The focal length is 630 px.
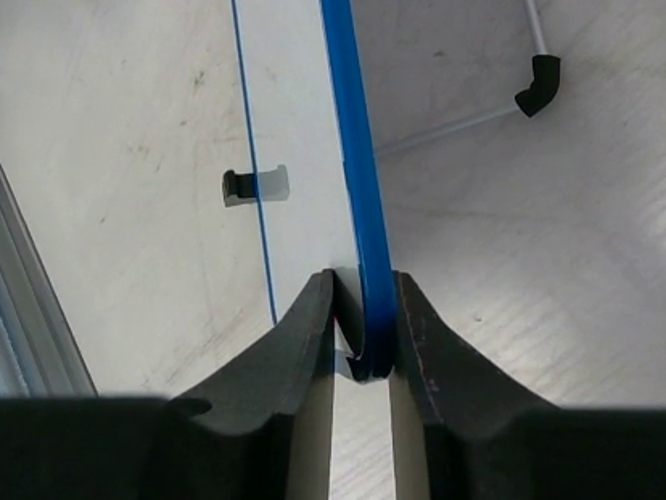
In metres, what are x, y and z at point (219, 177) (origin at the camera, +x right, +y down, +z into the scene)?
(-0.065, -0.042, 0.366)

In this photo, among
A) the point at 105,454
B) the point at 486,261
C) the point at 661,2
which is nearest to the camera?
the point at 105,454

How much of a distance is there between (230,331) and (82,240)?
153mm

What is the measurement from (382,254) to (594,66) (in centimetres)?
17.2

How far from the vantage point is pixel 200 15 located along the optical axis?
14.64 inches

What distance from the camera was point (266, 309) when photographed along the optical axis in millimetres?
345

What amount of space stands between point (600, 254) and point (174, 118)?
26.3 cm

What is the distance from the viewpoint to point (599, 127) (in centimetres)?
24.0

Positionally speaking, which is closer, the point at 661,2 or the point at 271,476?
the point at 271,476

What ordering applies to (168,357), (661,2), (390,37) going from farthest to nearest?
(168,357), (390,37), (661,2)

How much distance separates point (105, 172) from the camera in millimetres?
429

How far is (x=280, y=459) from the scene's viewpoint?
5.6 centimetres

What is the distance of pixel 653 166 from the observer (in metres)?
0.229

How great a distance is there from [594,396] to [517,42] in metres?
0.149

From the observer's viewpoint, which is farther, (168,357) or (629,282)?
(168,357)

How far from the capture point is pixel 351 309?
12.8cm

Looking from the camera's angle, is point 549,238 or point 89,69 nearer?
point 549,238

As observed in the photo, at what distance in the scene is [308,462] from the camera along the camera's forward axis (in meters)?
0.079

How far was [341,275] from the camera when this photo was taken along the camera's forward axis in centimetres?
13.4

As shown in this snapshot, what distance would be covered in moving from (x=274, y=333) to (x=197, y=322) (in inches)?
11.21

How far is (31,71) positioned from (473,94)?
368 mm

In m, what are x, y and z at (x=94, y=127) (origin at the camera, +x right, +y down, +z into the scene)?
(-0.164, -0.085, 0.437)

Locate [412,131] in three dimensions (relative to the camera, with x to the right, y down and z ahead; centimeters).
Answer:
(3.7, -5.6, 28.9)
